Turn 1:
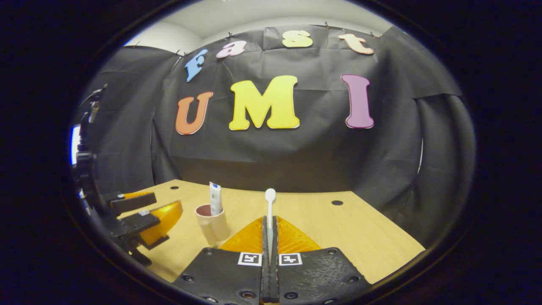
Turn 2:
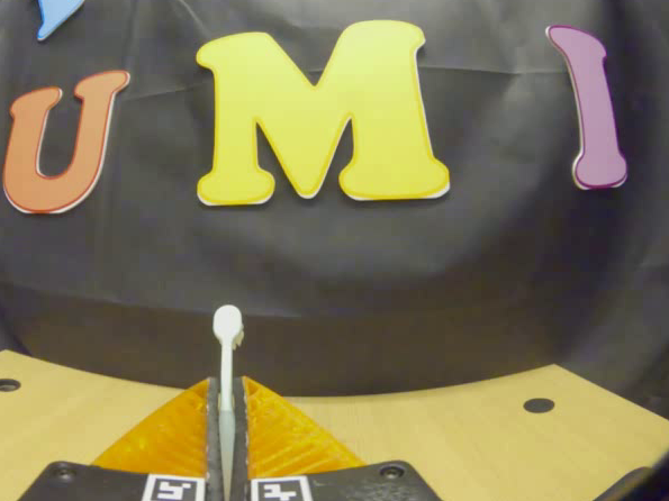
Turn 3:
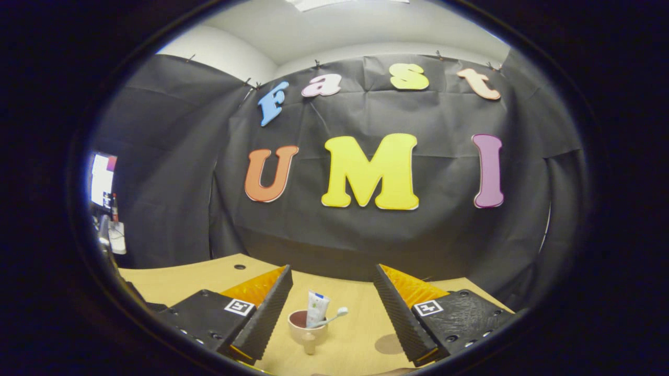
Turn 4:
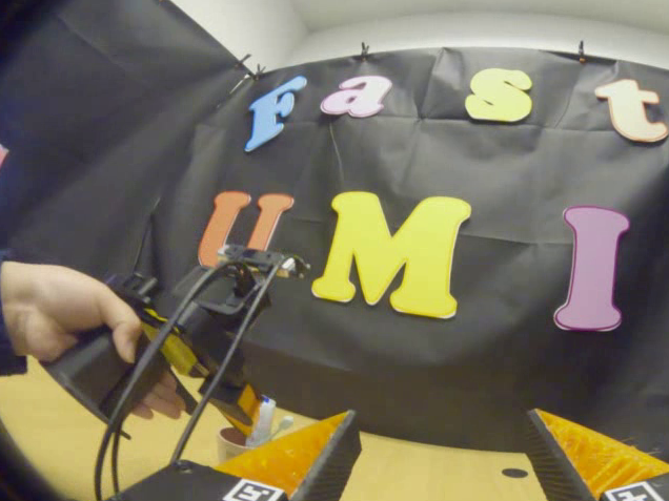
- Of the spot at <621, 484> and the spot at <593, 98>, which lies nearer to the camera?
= spot at <621, 484>
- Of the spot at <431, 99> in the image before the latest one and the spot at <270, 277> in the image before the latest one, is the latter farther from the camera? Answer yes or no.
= no
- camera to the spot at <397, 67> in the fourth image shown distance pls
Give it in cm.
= 104.1
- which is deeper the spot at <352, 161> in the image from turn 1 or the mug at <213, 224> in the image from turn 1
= spot at <352, 161> in the image from turn 1
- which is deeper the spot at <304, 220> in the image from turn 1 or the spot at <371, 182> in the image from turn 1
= spot at <371, 182> in the image from turn 1
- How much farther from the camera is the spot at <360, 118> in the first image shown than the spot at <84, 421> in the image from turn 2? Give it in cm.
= 12.6
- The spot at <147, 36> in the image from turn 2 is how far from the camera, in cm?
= 50.0
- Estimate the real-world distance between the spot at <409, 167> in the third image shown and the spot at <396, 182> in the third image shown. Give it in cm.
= 7.7
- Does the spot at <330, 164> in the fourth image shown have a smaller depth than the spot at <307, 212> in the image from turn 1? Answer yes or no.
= no
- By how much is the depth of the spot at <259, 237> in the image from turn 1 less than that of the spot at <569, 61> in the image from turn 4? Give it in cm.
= 65.3
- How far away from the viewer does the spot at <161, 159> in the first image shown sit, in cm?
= 80.9
